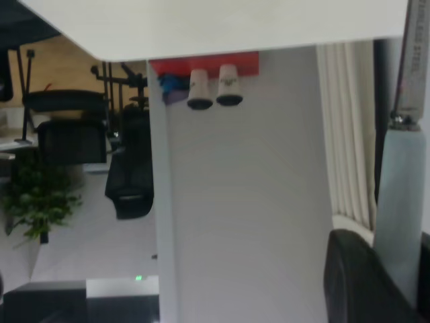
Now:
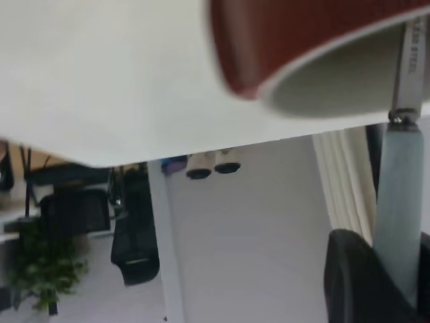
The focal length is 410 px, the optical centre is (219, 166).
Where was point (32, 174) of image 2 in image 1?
[31, 97]
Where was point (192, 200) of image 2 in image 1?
[191, 131]
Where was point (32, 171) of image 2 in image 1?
[31, 93]
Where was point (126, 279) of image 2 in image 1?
[119, 213]
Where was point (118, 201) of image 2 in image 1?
[116, 134]
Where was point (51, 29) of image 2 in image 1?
out of view
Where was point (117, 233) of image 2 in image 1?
[112, 167]
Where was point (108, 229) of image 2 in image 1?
[104, 162]
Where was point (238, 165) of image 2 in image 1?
[241, 98]
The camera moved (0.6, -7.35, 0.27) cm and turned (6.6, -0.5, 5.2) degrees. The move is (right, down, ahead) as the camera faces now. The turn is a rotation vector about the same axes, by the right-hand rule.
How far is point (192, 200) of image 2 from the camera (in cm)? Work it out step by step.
In image 1: (191, 131)
Lens distortion: small
Corrected for the turn = (191, 131) rotated by (-6.6, 0.5, -5.2) degrees = (194, 181)
Disparity in y = 181 - 200 = -19 px
Pixels from centre = 181 - 166 = 15 px
Depth = (focal length × move down - pixels from centre × move ahead) / disparity = (410 × (-7.35) - 15 × 0.27) / (-19) = (-3013.5 - 4.05) / (-19) = -3017.55 / (-19) = 158.8 cm
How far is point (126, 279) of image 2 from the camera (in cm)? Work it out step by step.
In image 1: (119, 213)
Lens distortion: small
Corrected for the turn = (119, 213) rotated by (-6.6, 0.5, -5.2) degrees = (128, 270)
Disparity in y = 270 - 279 = -9 px, too small to triangulate
Estimated depth ≈ 390.7 cm
